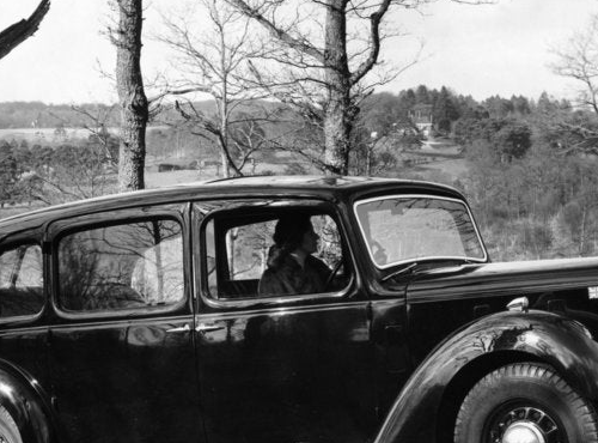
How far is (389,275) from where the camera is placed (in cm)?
661

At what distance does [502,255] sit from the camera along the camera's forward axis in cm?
1028

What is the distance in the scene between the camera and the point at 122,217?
23.5ft

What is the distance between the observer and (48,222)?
24.4ft

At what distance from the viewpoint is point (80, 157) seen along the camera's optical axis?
126ft

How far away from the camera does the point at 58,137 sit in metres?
41.9

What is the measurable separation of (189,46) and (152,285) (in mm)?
26270

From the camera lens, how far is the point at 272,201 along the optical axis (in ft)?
22.5

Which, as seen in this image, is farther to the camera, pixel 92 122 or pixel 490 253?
pixel 92 122

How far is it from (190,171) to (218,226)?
26269mm

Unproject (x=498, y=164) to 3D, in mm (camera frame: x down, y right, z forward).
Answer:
(-2861, 10059, 60489)

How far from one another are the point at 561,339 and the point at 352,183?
62.4 inches

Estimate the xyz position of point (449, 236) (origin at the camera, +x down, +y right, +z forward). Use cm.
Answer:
(9, 92, 736)

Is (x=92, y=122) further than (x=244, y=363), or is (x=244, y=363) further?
(x=92, y=122)

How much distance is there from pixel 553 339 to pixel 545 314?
20 cm

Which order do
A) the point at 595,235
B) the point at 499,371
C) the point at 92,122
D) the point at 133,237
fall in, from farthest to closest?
the point at 595,235 → the point at 92,122 → the point at 133,237 → the point at 499,371

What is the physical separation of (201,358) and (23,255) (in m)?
1.45

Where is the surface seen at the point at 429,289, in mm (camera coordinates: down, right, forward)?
(360, 697, 6422)

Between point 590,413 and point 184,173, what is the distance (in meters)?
27.2

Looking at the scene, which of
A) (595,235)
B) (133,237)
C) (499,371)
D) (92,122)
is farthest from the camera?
(595,235)

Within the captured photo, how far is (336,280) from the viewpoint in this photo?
262 inches

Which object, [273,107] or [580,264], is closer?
[580,264]

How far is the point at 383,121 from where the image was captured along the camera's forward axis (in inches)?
1432
